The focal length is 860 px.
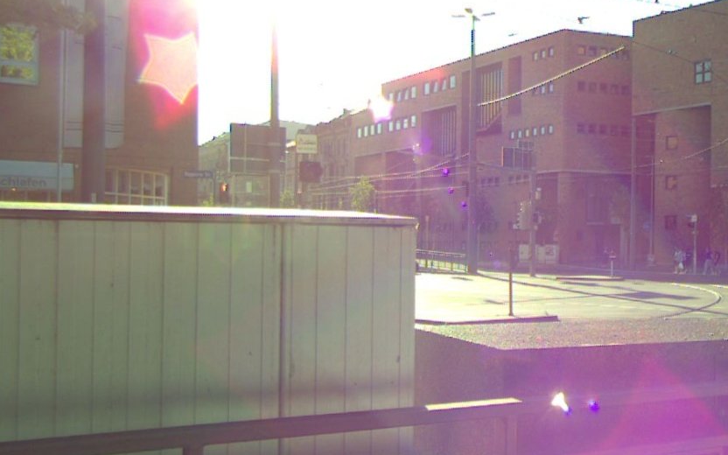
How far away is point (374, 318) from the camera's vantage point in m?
17.2

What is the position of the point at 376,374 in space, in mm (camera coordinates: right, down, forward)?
(172, 1618, 9944)

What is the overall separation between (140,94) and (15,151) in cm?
388

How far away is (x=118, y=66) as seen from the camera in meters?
23.3

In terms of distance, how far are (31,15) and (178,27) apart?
602 inches

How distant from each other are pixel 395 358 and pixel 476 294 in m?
14.1

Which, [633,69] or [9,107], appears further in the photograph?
[633,69]

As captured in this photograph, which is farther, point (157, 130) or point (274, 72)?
point (274, 72)

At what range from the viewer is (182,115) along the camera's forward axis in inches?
1124

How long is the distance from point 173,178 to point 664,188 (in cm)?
5352

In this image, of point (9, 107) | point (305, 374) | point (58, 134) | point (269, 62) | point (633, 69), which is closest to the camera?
point (305, 374)

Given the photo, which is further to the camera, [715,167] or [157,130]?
[715,167]

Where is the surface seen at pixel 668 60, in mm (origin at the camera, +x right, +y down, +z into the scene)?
(26108, -13776, 71390)

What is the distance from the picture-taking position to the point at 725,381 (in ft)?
30.3

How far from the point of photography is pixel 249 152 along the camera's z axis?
109ft

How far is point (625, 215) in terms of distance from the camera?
223ft

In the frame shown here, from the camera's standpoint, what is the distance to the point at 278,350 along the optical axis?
483 inches

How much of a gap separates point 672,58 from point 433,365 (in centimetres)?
6727

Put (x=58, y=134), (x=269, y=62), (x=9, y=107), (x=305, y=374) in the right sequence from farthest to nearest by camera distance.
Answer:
(x=269, y=62) > (x=9, y=107) > (x=58, y=134) > (x=305, y=374)

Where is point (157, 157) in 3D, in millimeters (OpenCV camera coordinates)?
(-6381, -2109, 28286)

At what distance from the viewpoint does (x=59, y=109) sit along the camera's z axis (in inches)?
900

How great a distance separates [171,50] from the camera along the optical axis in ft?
93.3

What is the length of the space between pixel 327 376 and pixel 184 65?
66.8 feet
